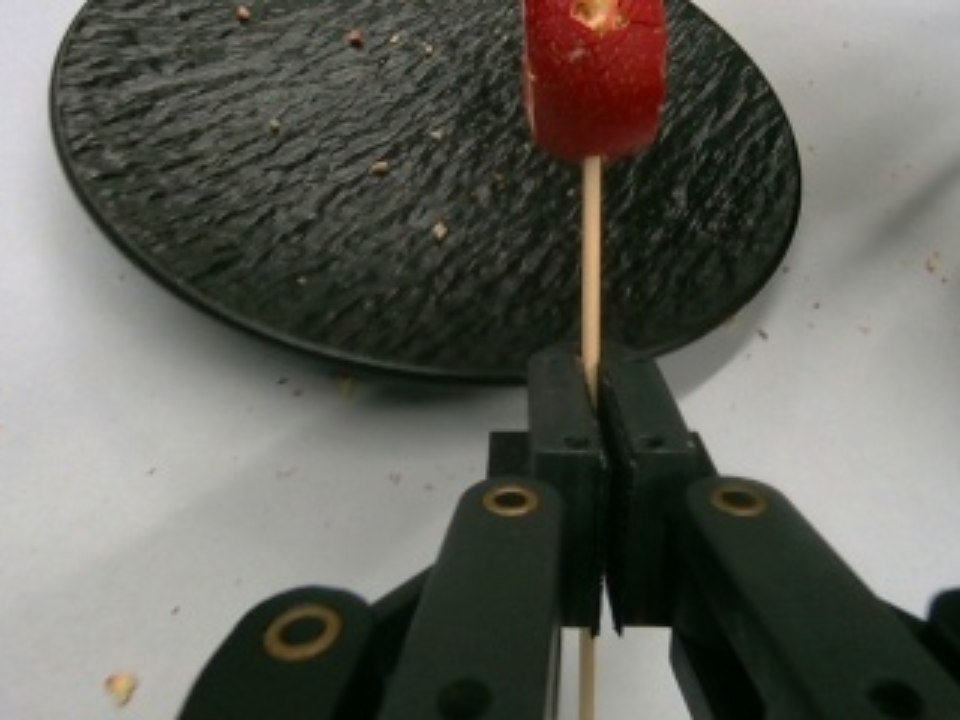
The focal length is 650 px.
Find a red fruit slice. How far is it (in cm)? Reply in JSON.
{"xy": [595, 40], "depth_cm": 8.3}
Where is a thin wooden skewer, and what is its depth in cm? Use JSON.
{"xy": [592, 370], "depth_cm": 9.8}
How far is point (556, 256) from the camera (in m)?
0.173
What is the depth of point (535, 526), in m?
0.068
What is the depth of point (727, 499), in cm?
7.3
